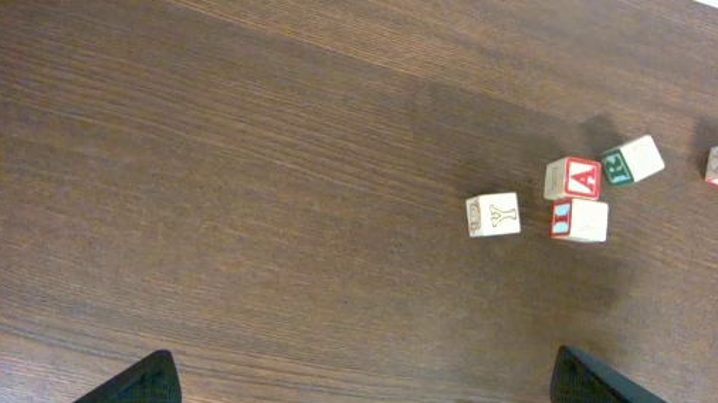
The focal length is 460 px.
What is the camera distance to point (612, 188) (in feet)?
1.28

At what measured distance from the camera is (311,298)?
35.0 centimetres

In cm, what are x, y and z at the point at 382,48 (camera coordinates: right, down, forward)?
(2.0, -12.6, 38.3)

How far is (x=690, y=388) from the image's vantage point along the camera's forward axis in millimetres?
378

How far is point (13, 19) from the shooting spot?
35.1cm

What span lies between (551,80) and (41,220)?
41.9 cm

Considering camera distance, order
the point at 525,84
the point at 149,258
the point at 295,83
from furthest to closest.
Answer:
the point at 525,84, the point at 295,83, the point at 149,258

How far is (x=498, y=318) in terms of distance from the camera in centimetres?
36.6

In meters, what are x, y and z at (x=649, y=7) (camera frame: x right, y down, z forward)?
(0.267, -0.178, 0.418)

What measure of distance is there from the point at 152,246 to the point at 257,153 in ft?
0.34

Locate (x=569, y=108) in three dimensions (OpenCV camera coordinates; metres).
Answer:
(0.183, -0.081, 0.396)

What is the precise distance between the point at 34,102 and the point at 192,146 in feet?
0.39

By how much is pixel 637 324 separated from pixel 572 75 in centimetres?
22.0

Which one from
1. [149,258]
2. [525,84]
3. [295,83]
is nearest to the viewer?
[149,258]

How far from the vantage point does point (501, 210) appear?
344 mm

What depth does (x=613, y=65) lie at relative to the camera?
0.41 m

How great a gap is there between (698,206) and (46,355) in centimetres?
53.9

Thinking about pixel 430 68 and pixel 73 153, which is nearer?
pixel 73 153

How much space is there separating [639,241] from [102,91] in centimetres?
45.2

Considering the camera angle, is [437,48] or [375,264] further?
[437,48]

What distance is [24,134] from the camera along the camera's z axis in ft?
1.12

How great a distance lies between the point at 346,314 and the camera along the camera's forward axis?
1.155 feet
